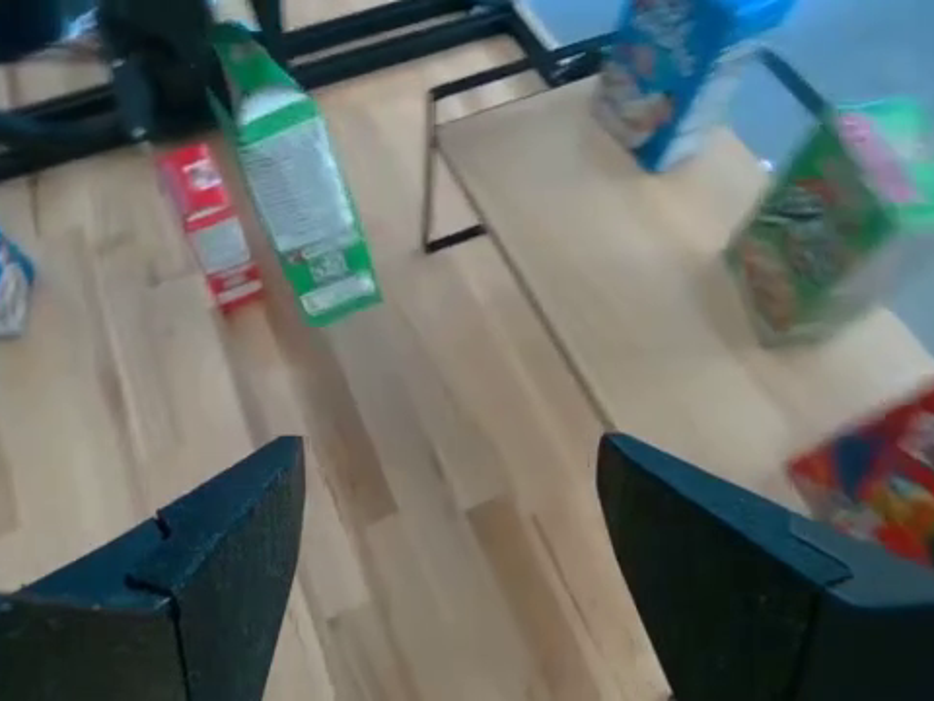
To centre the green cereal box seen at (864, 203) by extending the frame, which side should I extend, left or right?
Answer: Right
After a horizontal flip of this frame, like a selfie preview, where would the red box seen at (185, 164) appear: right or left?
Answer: Right
